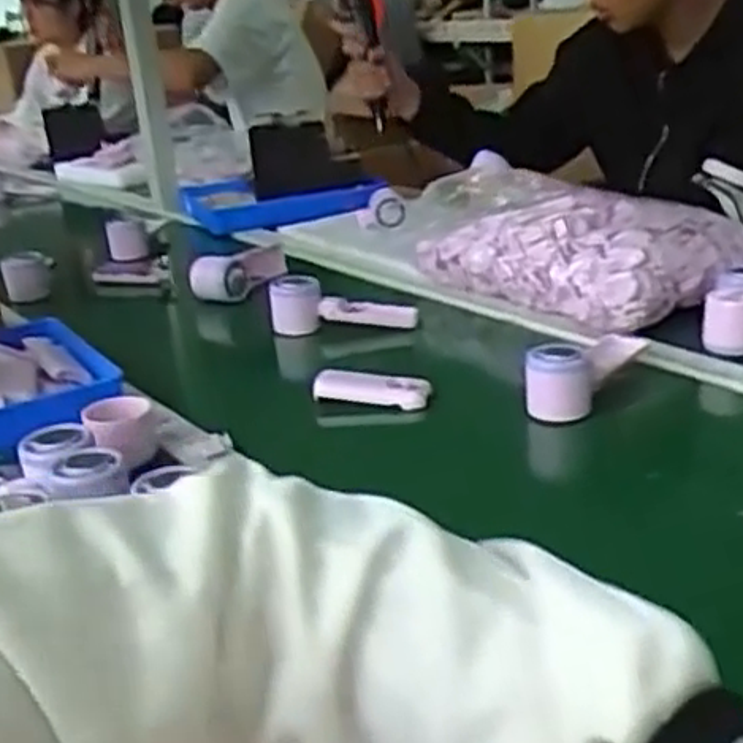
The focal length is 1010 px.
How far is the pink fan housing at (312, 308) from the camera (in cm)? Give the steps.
Endpoints: (270, 318), (416, 308)
Actual size ≈ 16.7 cm
Size in pixels = √((416 − 270)² + (318 − 308)²) = 146 px
Distance = focal length × actual size / size in pixels = 1010 × 16.7 / 146 = 115.5 cm
